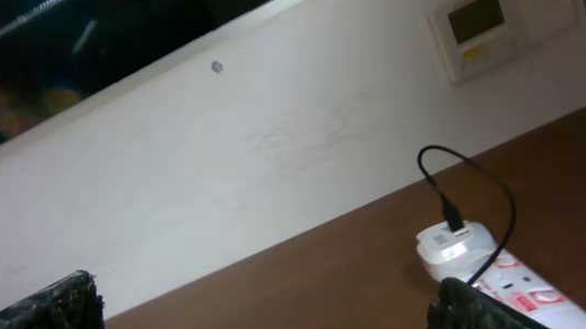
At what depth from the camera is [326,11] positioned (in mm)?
570

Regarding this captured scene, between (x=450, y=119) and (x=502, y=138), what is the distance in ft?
0.344

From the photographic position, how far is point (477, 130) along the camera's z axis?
0.640 metres

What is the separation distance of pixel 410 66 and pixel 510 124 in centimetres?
21.1

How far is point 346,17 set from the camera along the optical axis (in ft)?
1.886

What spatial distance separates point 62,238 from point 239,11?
52.2cm

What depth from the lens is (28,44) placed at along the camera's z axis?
1.853 ft

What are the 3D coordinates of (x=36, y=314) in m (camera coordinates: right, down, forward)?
(-0.052, 0.030, 0.068)

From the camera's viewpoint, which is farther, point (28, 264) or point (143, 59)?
point (28, 264)

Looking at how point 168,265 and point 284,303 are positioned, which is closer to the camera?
point 284,303

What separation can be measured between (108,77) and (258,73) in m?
0.261

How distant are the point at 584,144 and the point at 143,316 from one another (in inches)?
30.26

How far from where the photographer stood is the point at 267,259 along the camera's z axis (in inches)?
24.54

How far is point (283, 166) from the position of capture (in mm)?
629

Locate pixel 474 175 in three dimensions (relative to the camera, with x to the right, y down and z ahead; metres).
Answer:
(0.292, 0.019, 0.591)

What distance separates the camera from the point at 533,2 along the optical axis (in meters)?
0.590

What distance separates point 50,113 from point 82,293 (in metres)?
0.644

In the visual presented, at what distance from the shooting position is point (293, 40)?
57.7cm

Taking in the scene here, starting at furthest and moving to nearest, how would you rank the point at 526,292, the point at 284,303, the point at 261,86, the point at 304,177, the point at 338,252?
1. the point at 304,177
2. the point at 261,86
3. the point at 338,252
4. the point at 284,303
5. the point at 526,292

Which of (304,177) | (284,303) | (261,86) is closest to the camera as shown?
(284,303)

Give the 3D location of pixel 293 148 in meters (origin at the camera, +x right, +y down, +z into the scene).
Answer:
(0.000, -0.028, 0.622)

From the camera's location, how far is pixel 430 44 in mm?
596

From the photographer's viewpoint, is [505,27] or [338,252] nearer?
[338,252]
